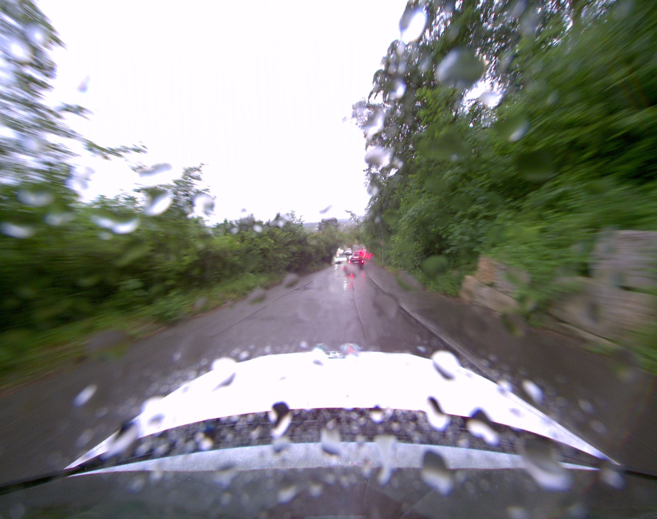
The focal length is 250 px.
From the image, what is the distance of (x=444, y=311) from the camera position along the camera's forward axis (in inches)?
227

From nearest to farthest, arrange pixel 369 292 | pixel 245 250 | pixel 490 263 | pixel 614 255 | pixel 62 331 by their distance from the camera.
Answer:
pixel 614 255
pixel 62 331
pixel 490 263
pixel 369 292
pixel 245 250

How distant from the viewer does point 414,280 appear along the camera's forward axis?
36.5 feet

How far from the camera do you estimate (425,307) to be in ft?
20.6

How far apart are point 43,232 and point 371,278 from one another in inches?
552

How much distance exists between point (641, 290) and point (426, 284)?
285 inches

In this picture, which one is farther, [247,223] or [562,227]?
[247,223]

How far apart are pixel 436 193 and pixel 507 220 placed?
2.74 meters

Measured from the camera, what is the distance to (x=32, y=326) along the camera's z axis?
3.71 metres

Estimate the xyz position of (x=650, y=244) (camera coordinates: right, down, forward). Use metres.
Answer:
(3.71, -0.15, 2.87)

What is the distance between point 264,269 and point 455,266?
884cm

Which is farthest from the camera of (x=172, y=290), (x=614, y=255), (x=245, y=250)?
(x=245, y=250)

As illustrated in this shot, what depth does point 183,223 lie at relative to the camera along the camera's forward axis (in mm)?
8337

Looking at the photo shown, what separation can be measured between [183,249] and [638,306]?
930cm

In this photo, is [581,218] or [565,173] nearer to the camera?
[581,218]

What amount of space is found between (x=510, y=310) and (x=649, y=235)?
2.29 m

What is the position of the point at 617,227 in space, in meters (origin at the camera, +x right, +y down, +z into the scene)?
(3.79, -0.41, 3.27)

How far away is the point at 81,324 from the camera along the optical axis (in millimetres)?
4260

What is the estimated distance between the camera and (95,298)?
4692mm

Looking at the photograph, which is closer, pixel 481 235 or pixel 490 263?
pixel 490 263

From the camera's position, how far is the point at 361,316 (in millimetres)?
6127

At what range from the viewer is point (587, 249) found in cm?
372

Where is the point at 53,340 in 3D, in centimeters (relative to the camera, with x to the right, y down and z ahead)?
(-436, 128, 383)
